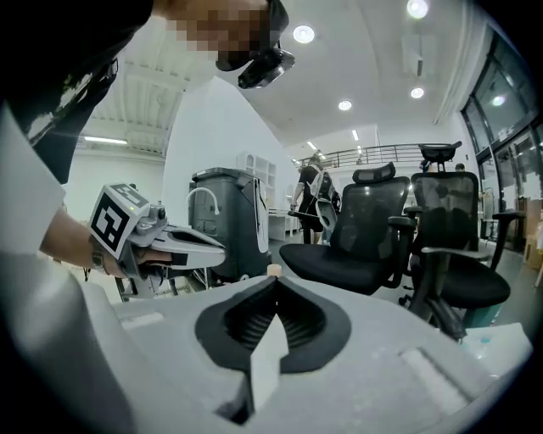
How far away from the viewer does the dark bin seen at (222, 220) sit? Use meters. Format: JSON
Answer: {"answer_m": 1.02}
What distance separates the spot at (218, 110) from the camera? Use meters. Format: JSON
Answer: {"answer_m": 1.97}
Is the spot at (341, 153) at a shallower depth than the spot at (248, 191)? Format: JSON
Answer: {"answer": false}
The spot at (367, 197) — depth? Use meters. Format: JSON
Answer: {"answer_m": 0.83}
